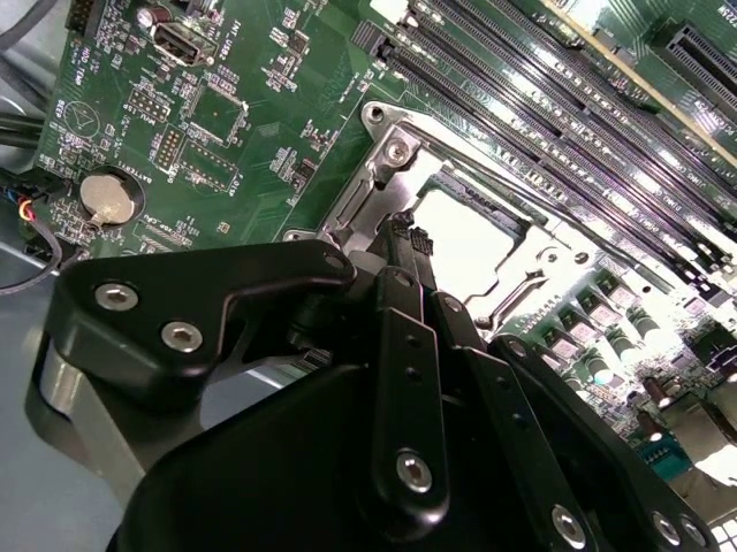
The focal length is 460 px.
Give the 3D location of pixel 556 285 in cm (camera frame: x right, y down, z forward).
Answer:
(7.5, 0.5, 17.9)

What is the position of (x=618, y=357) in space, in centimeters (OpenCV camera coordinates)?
(10.4, 3.5, 18.7)

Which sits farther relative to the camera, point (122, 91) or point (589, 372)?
point (589, 372)

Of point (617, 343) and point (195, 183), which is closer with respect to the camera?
point (195, 183)

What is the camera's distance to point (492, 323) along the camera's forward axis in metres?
0.185

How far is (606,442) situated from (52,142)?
19.5cm

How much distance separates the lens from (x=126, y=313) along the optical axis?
0.230ft

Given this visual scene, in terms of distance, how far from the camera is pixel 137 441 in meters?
0.065

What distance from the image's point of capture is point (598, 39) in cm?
13.6

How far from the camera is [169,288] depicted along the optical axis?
0.259 ft

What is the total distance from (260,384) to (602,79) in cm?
17.3

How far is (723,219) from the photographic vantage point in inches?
6.26

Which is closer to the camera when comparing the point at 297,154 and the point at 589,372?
the point at 297,154

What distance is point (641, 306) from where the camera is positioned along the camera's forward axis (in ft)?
0.600

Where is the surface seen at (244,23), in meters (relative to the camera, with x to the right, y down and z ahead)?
(-0.038, -0.078, 0.140)

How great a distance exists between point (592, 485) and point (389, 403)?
4.8cm

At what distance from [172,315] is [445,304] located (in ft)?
0.238

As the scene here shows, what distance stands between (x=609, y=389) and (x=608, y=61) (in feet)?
0.461

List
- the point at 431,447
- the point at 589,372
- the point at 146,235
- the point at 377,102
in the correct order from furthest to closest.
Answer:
the point at 589,372, the point at 146,235, the point at 377,102, the point at 431,447

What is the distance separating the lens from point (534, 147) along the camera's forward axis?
15.1 cm

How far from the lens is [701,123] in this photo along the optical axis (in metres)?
0.147

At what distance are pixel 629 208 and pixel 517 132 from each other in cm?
5.1

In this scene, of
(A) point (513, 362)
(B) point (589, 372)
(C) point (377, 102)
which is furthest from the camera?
(B) point (589, 372)
